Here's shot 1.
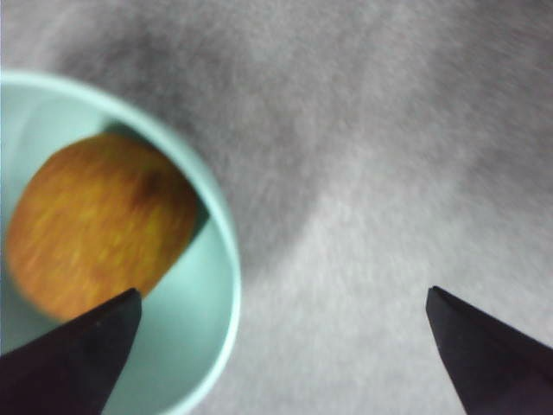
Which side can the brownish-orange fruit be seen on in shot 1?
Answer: left
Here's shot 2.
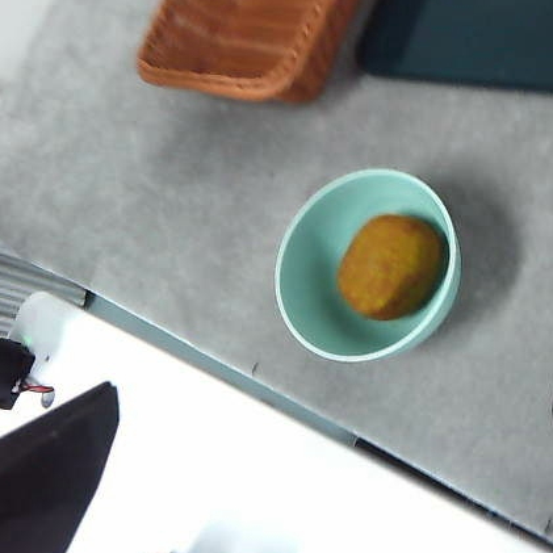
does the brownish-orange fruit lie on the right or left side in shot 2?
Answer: right
